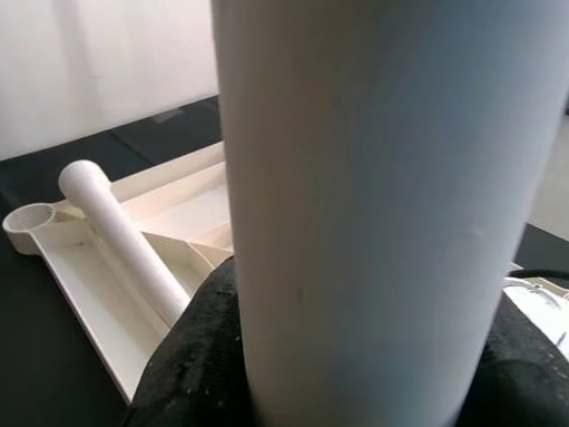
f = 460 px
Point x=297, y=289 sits 60 mm from the camera.
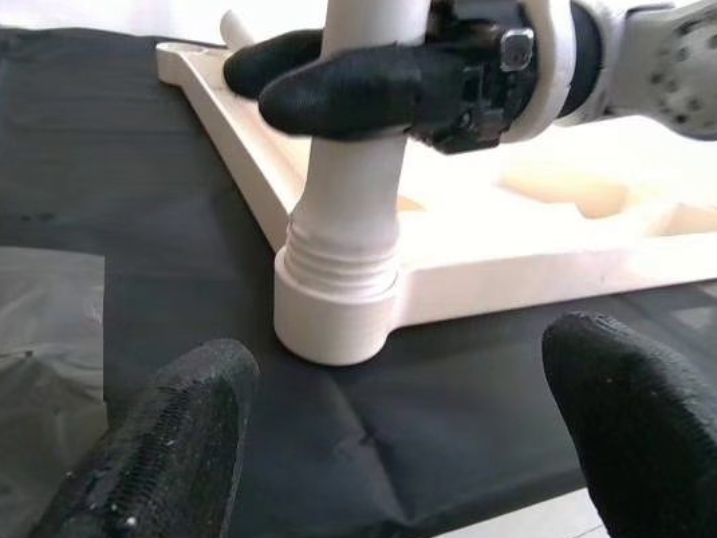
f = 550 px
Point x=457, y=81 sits 183 mm from the camera.
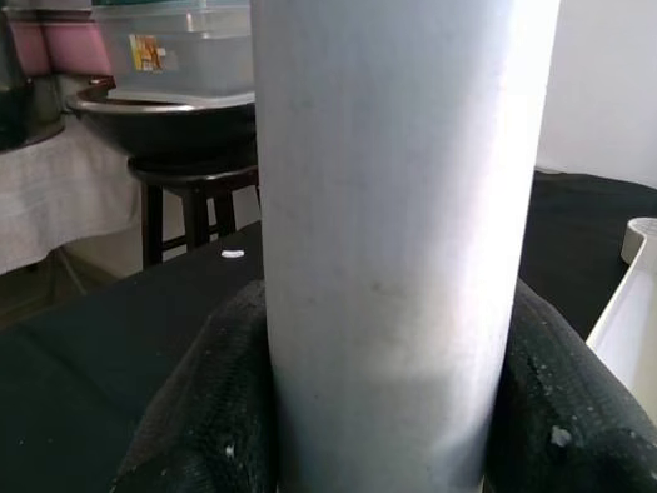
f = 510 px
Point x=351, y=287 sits 58 mm from the camera.
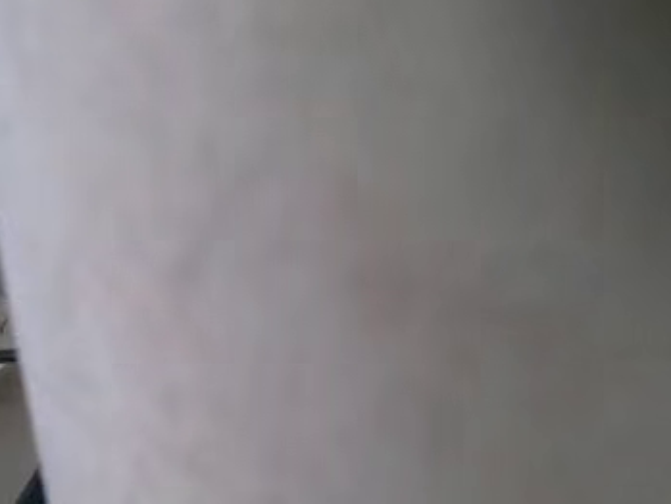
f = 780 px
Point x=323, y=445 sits 52 mm from the camera.
